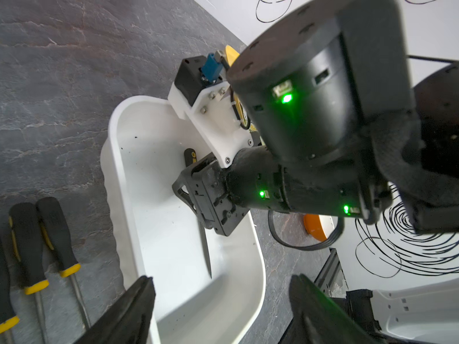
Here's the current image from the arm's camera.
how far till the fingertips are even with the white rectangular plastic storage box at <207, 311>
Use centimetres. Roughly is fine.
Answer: 8
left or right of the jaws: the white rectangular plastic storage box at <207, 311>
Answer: left
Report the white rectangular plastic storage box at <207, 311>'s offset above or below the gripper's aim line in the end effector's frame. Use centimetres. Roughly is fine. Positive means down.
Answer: 16
